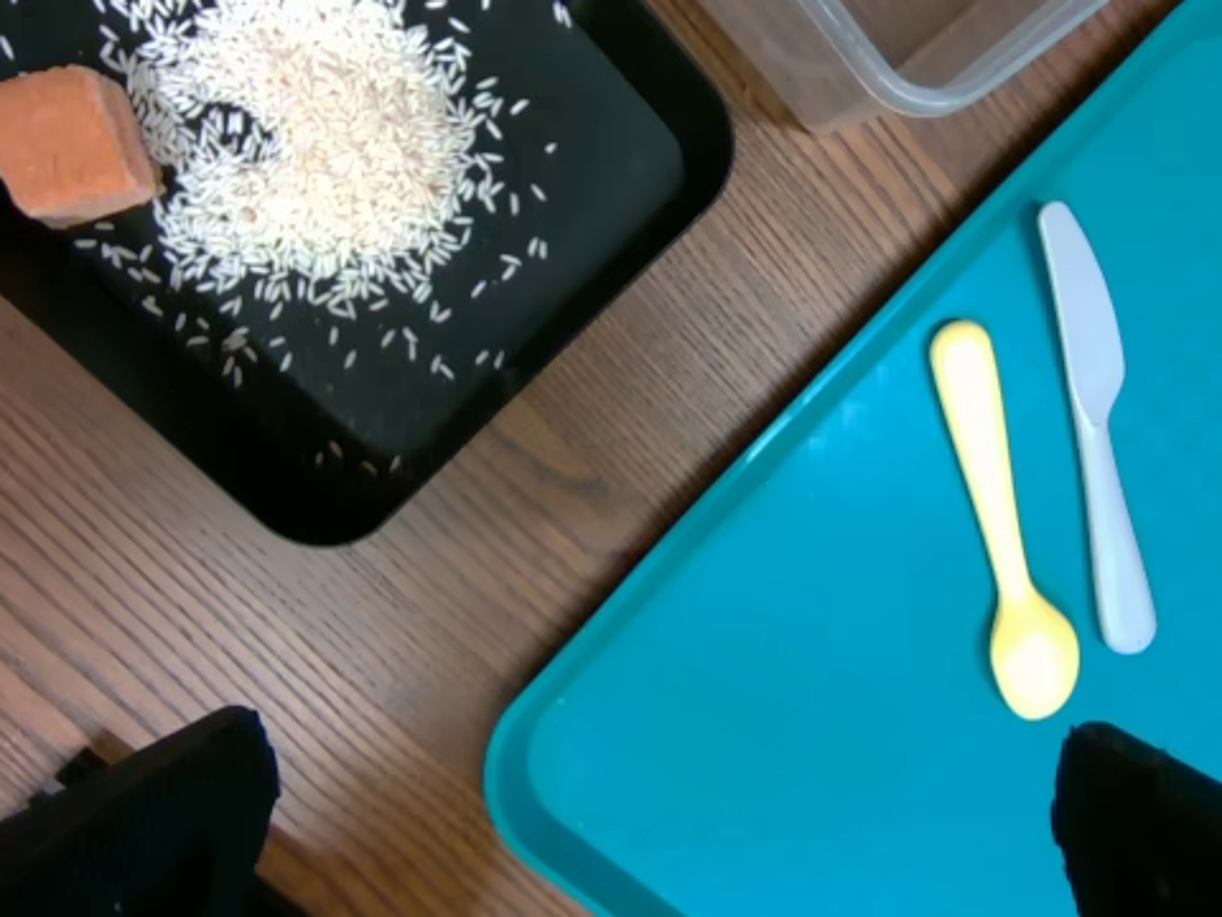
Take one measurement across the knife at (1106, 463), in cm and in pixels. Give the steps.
Actual span ~ 17.1 cm
Edge pixels: (1068, 208), (1135, 651)
Apparent span = sqrt((1135 - 1068)**2 + (651 - 208)**2) = 448 px
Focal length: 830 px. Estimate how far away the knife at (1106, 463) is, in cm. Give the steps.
Depth = focal length * actual span / apparent span = 830 * 17.1 / 448 = 31.7 cm
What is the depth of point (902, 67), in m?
0.276
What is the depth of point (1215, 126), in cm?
28.9
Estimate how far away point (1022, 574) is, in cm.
31.1
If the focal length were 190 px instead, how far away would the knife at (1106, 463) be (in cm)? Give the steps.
Depth = focal length * actual span / apparent span = 190 * 17.1 / 448 = 7.3 cm
